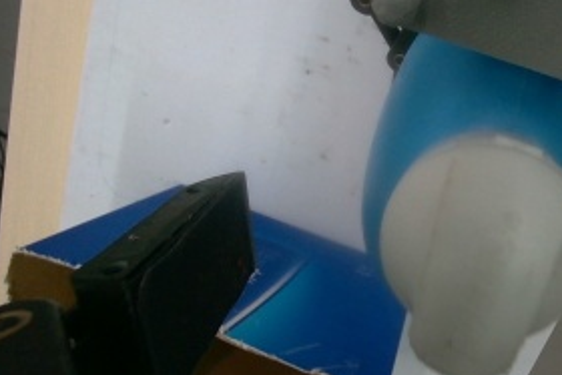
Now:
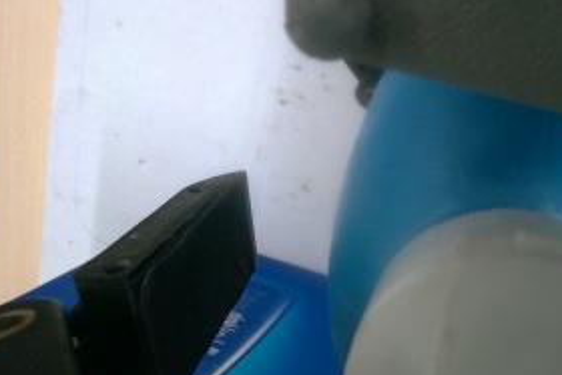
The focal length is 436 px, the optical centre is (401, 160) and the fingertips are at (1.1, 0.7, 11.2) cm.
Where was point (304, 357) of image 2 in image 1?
[317, 312]
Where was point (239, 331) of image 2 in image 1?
[257, 283]
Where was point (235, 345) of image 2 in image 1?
[254, 295]
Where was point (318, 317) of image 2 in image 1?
[330, 280]
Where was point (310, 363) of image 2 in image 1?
[323, 318]
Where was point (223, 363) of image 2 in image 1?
[244, 309]
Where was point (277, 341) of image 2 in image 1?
[293, 296]
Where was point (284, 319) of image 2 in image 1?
[298, 278]
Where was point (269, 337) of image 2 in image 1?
[285, 292]
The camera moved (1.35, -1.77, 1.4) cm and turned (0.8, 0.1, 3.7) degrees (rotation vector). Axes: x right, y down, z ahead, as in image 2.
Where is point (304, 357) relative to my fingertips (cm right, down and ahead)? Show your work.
Match in image 1: (317, 312)
Lens distortion: small
Without the rotation = (317, 312) rotated by (-0.8, -0.1, -3.7) degrees = (326, 324)
Disparity in y = 324 - 357 = -33 px
Pixels from centre = 324 - 160 = 164 px
Depth = (focal length × move down - pixels from centre × move ahead) / disparity = (436 × (-1.77) - 164 × 1.4) / (-33) = (-771.72 - 229.6) / (-33) = -1001.32 / (-33) = 30.3 cm
Right of the camera ≈ -6.8 cm
Down from the camera ≈ 13.9 cm
From the fingertips = (right, down, depth) - fingertips = (-6.8, 13.9, 30.3) - (1.1, 0.7, 11.2) = (-7.9, 13.2, 19.1) cm
Between the fingers? no
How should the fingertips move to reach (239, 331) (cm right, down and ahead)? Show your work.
Match in image 1: (257, 283)
Lens distortion: small
Without the rotation = (257, 283) rotated by (-0.8, -0.1, -3.7) degrees = (264, 299)
Disparity in y = 299 - 331 = -32 px
Pixels from centre = 299 - 160 = 139 px
Depth = (focal length × move down - pixels from centre × move ahead) / disparity = (436 × (-1.77) - 139 × 1.4) / (-32) = (-771.72 - 194.6) / (-32) = -966.32 / (-32) = 30.2 cm
Right of the camera ≈ -11.3 cm
Down from the camera ≈ 12.0 cm
From the fingertips = (right, down, depth) - fingertips = (-11.3, 12.0, 30.2) - (1.1, 0.7, 11.2) = (-12.4, 11.3, 19.0) cm
Between the fingers? no
